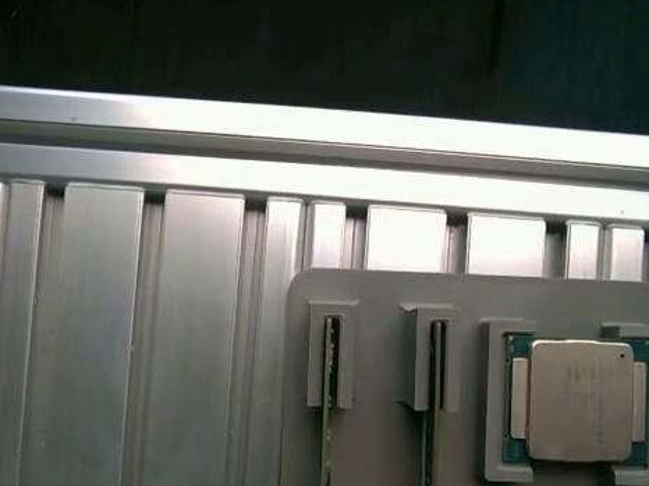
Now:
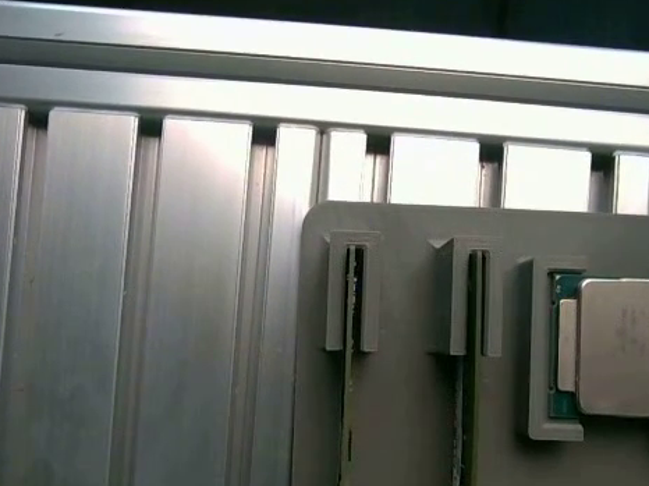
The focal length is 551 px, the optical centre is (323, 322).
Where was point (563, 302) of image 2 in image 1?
[515, 361]
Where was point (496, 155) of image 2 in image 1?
[462, 220]
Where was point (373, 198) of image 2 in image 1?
[353, 259]
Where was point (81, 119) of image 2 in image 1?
[93, 193]
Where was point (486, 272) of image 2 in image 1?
[446, 338]
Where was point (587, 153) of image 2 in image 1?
[542, 222]
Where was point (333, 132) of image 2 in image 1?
[317, 204]
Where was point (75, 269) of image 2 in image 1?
[89, 326]
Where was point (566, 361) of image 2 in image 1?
[518, 412]
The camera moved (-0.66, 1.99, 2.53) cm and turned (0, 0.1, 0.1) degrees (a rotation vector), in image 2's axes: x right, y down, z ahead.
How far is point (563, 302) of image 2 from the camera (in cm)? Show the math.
In image 1: (515, 361)
Lens distortion: small
With the camera's turn undone = (515, 361) rotated by (0, -0.1, -0.1) degrees = (514, 361)
Disparity in y = 361 - 302 = 59 px
Pixels from centre = 361 - 322 = 39 px
Depth = (focal length * move down - pixels from centre * move ahead) / disparity = (551 * 1.99 - 39 * 2.53) / 59 = (1096.49 - 98.67) / 59 = 997.82 / 59 = 16.9 cm
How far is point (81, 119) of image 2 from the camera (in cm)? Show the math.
In image 1: (93, 193)
Lens distortion: small
With the camera's turn undone = (93, 193) rotated by (0, -0.1, -0.1) degrees = (92, 193)
Disparity in y = 193 - 119 = 74 px
Pixels from centre = 193 - 322 = -129 px
Depth = (focal length * move down - pixels from centre * move ahead) / disparity = (551 * 1.99 - (-129) * 2.53) / 74 = (1096.49 - (-326.37)) / 74 = 1422.86 / 74 = 19.2 cm
